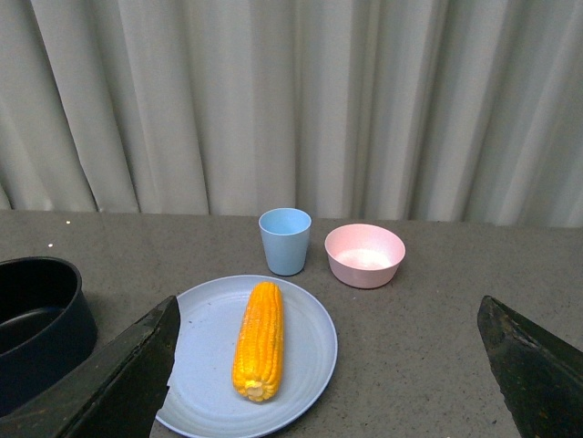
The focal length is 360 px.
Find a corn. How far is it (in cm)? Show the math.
Location: (258, 364)
Edges: (237, 339), (283, 343)
Apparent span = √((283 - 237)² + (343 - 339)²) = 46 px
Actual span ≈ 4.9 cm
Distance = focal length × actual span / apparent span = 360 × 4.9 / 46 = 38.3 cm
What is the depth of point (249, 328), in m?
0.399
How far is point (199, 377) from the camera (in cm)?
39.8
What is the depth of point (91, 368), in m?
0.071
